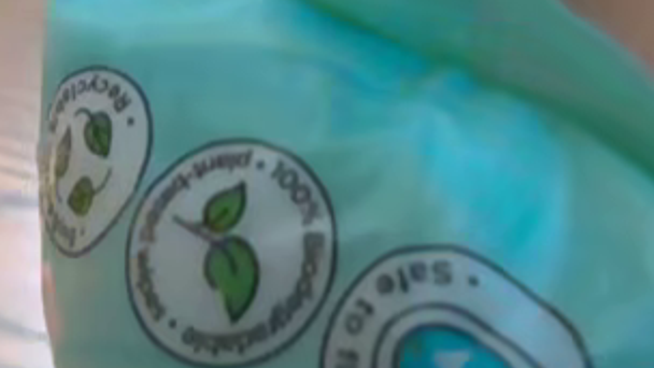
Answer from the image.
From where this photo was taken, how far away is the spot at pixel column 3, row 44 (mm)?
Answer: Close to 235 millimetres.
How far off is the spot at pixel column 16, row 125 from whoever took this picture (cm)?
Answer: It's 24.7 centimetres away.
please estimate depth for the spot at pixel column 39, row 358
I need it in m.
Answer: Maybe 0.284 metres.
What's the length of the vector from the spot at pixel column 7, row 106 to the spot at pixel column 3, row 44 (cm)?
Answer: Estimated: 2.3 centimetres.
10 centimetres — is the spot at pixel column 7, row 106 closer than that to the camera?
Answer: no
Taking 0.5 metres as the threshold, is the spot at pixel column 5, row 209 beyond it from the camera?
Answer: no
